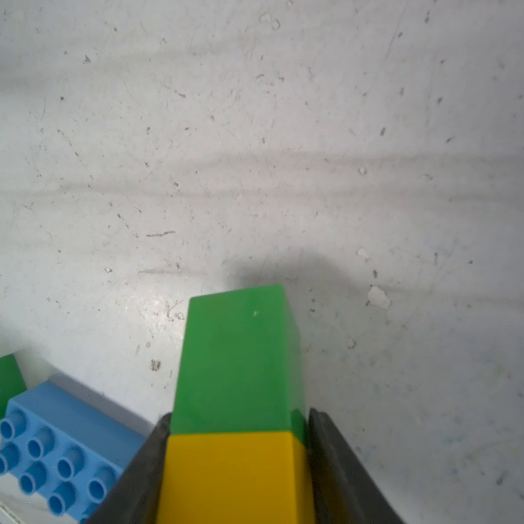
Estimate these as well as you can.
1. Would the long blue brick at x=69, y=450 be too far away for the gripper fingertips to reach if they can move at most 0.18 m in a straight line? (yes/no)
No
2. Direction check: does moving the green cube at x=240, y=380 to the long blue brick at x=69, y=450 mean going left or right in the image?
Left
3. The green cube at x=240, y=380 stays put; to reach it, must the long blue brick at x=69, y=450 move farther from the camera or closer to it?
Closer
4. If the goal is to close the gap to the green cube at x=240, y=380, should the gripper travel up or down in the image?
Up
